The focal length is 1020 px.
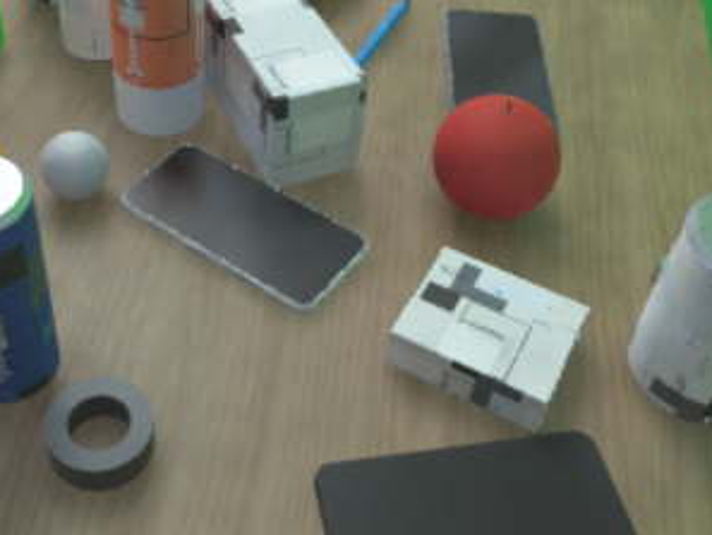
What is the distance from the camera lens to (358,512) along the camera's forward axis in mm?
503

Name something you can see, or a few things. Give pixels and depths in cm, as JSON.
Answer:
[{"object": "phone", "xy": [471, 517], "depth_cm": 50.9}]

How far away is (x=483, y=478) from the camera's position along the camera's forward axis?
1.717ft

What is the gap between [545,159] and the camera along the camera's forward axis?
2.010 feet

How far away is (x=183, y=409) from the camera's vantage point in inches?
21.25

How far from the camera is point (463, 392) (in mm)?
559

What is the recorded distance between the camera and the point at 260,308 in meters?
0.59

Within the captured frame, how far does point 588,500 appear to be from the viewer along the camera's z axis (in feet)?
1.71

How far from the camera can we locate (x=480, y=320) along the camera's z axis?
1.857 feet
